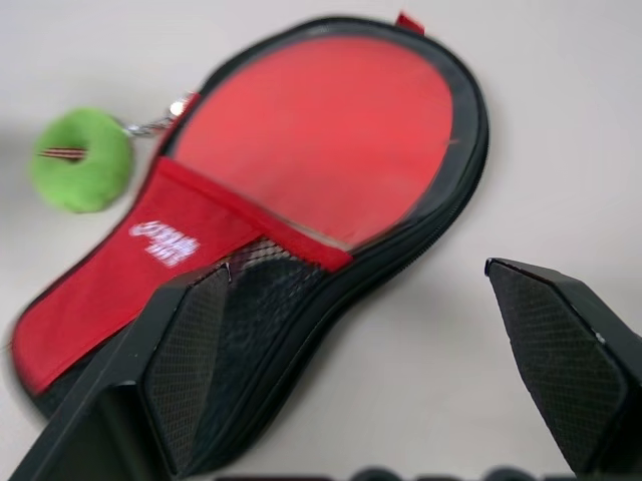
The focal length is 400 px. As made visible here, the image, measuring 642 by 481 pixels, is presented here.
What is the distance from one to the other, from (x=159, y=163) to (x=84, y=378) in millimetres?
177

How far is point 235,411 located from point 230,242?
0.07 m

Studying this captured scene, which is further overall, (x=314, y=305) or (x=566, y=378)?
(x=314, y=305)

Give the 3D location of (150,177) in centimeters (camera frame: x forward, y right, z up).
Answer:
(21.9, -9.2, 3.5)

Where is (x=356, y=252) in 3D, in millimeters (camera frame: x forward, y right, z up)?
(177, 18, -5)

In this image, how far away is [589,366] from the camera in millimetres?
66

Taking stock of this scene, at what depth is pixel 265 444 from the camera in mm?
168

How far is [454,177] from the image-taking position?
18.6 cm

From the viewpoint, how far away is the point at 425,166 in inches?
7.48

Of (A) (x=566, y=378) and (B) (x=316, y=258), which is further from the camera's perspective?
(B) (x=316, y=258)

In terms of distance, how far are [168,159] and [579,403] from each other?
209 mm

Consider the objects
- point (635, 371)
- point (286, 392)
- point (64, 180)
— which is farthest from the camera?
point (64, 180)

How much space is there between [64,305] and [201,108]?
13.6 cm

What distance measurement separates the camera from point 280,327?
16.5 centimetres

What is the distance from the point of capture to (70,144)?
25.8cm

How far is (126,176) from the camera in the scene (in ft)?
0.85

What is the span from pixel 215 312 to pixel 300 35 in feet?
0.71

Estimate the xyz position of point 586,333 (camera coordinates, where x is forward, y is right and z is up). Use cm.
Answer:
(6.6, 4.6, -1.6)

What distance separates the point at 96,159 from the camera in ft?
0.82

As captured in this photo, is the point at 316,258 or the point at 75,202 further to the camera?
the point at 75,202

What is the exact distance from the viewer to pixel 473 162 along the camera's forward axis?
189mm

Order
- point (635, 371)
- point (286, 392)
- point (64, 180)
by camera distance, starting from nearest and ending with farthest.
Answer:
point (635, 371), point (286, 392), point (64, 180)

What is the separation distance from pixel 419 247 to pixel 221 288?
110mm
